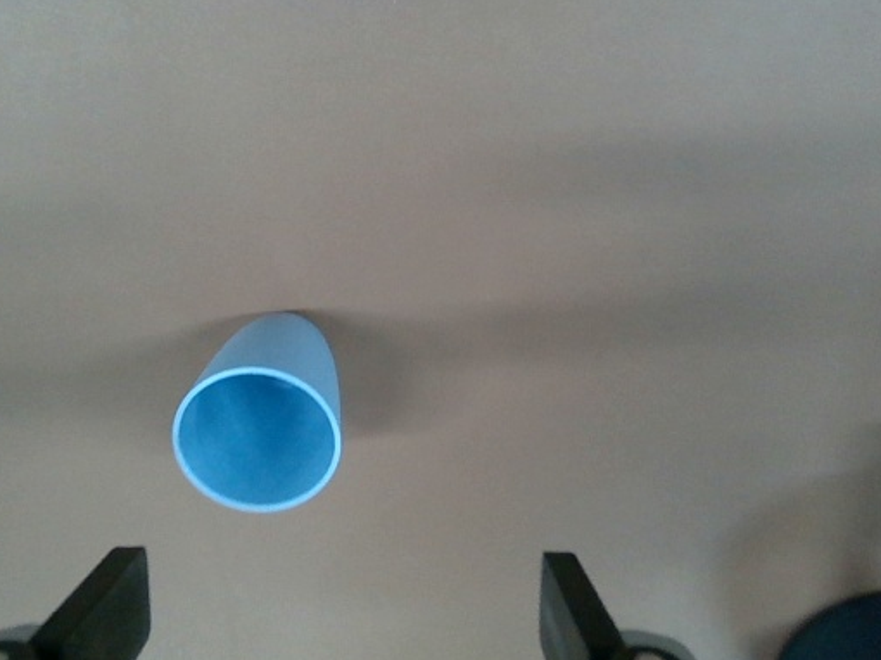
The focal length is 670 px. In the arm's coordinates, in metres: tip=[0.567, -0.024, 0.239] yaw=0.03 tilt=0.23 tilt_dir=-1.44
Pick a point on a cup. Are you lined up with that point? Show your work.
Cup: at (258, 420)
Going straight down, the gripper lands at: (360, 284)
Error right in the image ≈ -0.060 m
Error up in the image ≈ -0.069 m
Image right, in the arm's axes = (cos(yaw), sin(yaw)) = (cos(0.03), sin(0.03)) = (1.000, 0.030)
Image up, in the arm's axes = (-sin(yaw), cos(yaw)) = (-0.030, 1.000)
Move = error right * image right + error up * image up = -0.060 * (1.000, 0.030) + (-0.069) * (-0.030, 1.000) = (-0.058, -0.071) m
New position = tip + move = (0.567, -0.024) + (-0.058, -0.071) = (0.509, -0.095) m
Distance to move = sqrt((-0.058)^2 + (-0.071)^2) = 0.092 m
Lined up (within 0.02 m)? 0.092 >= 0.02, so no
